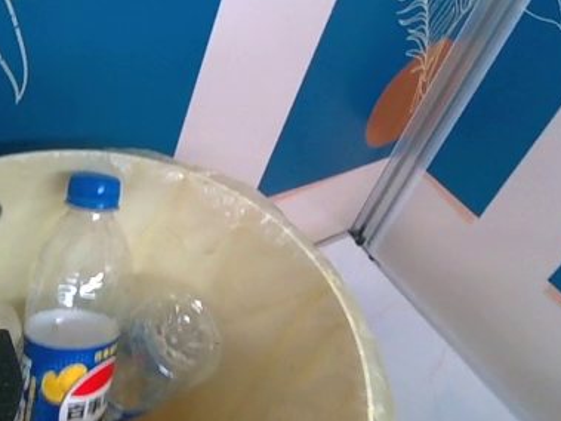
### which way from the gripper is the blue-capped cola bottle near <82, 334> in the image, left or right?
Left.

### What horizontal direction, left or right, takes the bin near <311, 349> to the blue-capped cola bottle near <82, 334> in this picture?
Left.

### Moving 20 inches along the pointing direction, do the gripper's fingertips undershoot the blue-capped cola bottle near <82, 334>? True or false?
False.

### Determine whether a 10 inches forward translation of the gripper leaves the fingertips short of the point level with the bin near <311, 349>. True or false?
False.

